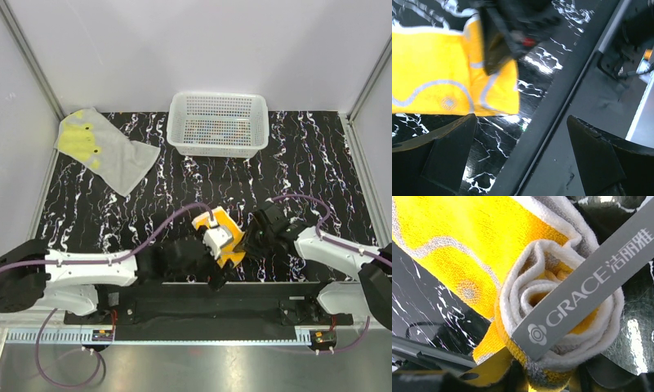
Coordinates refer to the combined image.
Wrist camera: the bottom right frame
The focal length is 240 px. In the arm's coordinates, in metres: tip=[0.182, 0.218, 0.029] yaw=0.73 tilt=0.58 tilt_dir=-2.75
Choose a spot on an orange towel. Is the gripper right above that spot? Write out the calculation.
Orange towel: at (440, 232)
Spot straight below the gripper: (564, 313)
Gap right in the picture ≈ -0.080 m
Gap up in the picture ≈ 0.049 m
Picture right, in the arm's axes = (cos(yaw), sin(yaw)) = (cos(0.73), sin(0.73)) = (0.745, 0.667)
Picture up, in the arm's axes = (-sin(yaw), cos(yaw)) = (-0.667, 0.745)
Move = gap right * picture right + gap up * picture up = -0.080 * (0.745, 0.667) + 0.049 * (-0.667, 0.745) = (-0.092, -0.017) m
New position = tip + move = (0.182, 0.218) + (-0.092, -0.017) = (0.090, 0.201) m
Distance to move = sqrt((-0.092)^2 + (-0.017)^2) = 0.094 m
Lined up (within 0.02 m)? 0.094 >= 0.02, so no
